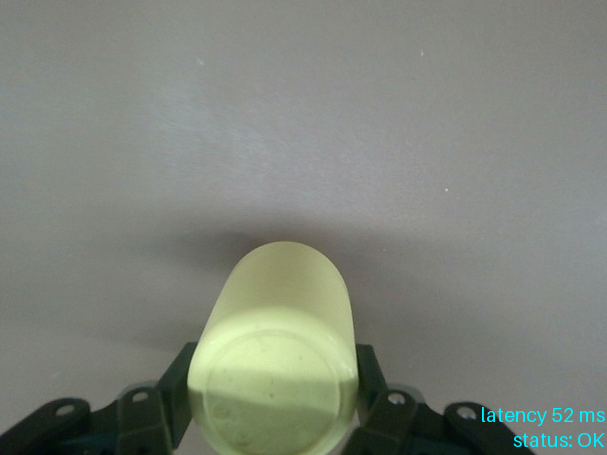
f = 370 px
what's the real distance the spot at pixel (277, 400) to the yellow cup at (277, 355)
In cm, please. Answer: 1.5
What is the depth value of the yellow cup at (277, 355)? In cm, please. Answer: 11.4
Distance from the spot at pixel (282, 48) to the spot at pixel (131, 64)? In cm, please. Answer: 9.0
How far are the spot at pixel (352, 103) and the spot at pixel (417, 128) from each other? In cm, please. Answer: 4.3
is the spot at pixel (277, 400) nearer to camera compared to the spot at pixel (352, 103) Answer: yep
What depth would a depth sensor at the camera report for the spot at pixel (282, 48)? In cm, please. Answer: 21.7
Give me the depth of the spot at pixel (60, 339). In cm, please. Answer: 22.9
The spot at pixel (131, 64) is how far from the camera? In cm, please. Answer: 21.6
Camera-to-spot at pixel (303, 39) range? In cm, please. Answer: 21.7
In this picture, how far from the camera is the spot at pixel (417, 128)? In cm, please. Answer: 22.3
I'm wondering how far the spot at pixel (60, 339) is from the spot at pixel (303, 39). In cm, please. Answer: 23.9
